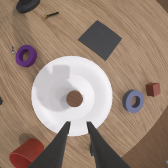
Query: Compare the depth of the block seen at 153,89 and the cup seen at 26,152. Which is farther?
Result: The block
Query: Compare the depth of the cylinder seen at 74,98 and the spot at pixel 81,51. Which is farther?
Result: The spot at pixel 81,51
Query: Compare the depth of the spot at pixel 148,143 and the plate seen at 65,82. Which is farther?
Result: The spot at pixel 148,143
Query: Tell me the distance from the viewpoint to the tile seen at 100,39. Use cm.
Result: About 21.9 centimetres
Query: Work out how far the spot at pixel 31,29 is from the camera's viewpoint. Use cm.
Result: About 20.5 centimetres
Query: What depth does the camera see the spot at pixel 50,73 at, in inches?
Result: About 7.9 inches
